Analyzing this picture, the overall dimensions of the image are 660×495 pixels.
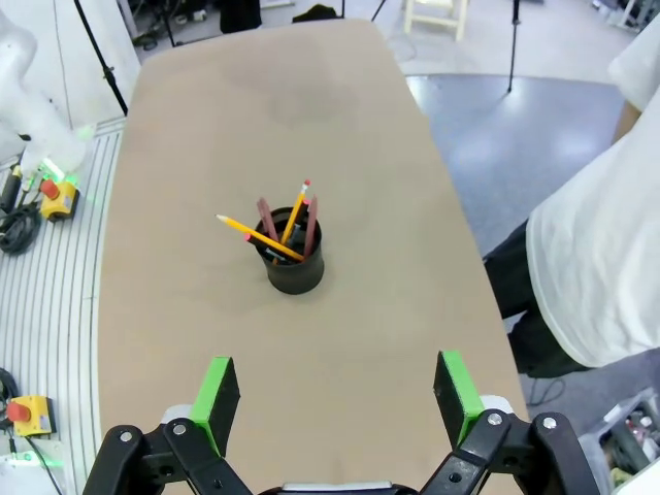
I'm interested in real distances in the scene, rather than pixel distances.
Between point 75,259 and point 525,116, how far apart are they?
7.711 ft

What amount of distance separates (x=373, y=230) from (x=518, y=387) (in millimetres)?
313

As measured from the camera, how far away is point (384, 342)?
0.489 m

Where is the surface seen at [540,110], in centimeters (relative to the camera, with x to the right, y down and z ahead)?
(134.9, -93.0, 201.9)

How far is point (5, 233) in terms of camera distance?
69.8 cm

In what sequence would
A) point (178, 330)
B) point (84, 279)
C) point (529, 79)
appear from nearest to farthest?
1. point (178, 330)
2. point (84, 279)
3. point (529, 79)

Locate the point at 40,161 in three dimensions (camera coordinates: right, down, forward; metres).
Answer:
(-0.716, -0.234, 0.711)

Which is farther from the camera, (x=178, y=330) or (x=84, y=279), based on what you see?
(x=84, y=279)

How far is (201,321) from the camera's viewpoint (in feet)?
1.655

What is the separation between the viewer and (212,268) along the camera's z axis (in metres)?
0.539

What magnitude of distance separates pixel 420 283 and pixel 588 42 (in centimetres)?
367.5

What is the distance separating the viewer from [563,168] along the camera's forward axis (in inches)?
71.50

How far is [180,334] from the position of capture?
495 millimetres

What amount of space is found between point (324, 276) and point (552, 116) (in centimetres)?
225.5

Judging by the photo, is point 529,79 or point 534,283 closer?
point 534,283

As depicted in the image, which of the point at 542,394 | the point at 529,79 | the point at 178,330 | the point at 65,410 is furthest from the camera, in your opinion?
the point at 529,79

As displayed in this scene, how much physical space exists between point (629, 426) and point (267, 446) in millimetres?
1379

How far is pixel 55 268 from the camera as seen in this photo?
27.19 inches

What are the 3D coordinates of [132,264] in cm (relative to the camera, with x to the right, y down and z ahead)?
(-31.6, 1.4, 54.4)

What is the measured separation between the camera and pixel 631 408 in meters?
1.031

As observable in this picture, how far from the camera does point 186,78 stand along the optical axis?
0.738 metres

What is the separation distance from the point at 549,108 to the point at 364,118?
205.6 centimetres

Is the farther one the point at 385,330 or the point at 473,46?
the point at 473,46
